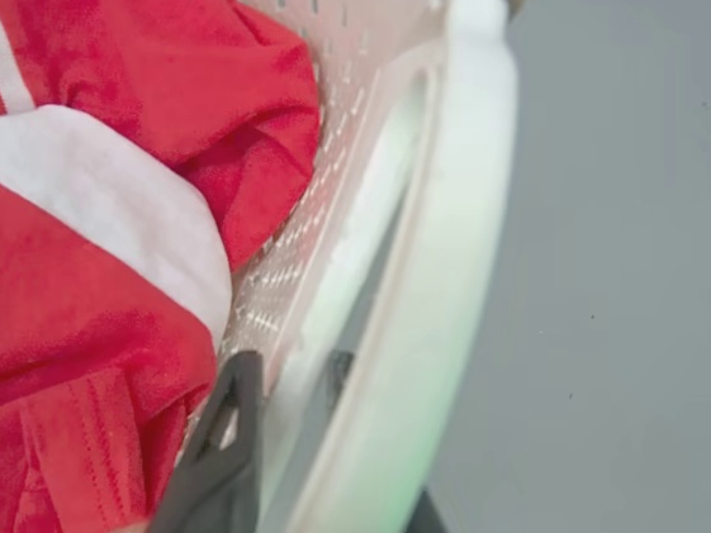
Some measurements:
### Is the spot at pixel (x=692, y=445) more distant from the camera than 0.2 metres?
yep

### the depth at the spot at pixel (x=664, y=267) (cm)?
Estimated at 43.4 centimetres.

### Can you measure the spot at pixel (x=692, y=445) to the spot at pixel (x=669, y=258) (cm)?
Around 12.1 centimetres.

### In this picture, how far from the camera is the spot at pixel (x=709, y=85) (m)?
Depth: 0.472 metres.

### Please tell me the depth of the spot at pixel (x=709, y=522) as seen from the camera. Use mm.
That's 399 millimetres.

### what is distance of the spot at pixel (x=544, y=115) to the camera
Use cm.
43.4 centimetres or so.

